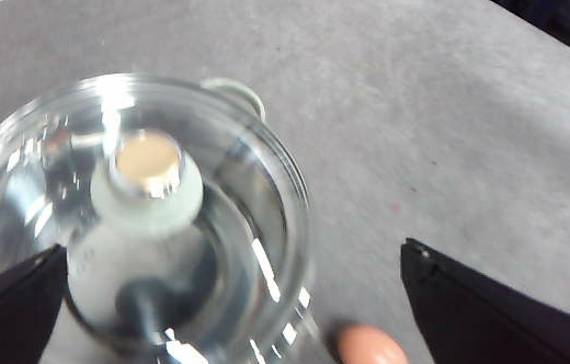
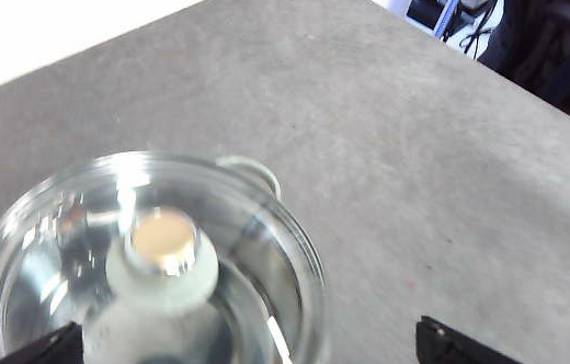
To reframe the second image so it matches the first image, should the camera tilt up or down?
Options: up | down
down
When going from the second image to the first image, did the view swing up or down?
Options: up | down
down
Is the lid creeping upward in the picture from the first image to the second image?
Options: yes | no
no
